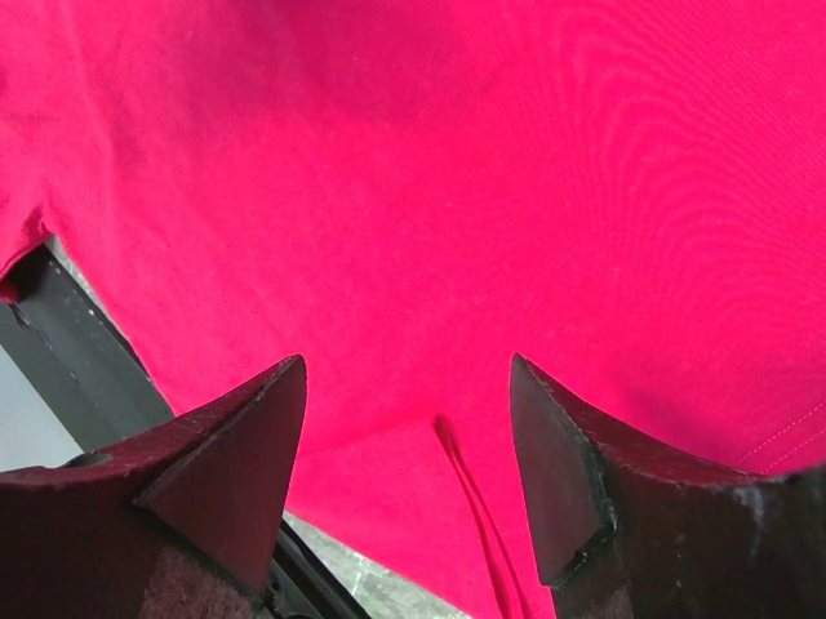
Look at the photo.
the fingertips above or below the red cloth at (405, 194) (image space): below
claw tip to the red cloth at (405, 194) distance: 11.8 cm
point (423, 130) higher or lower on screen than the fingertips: higher
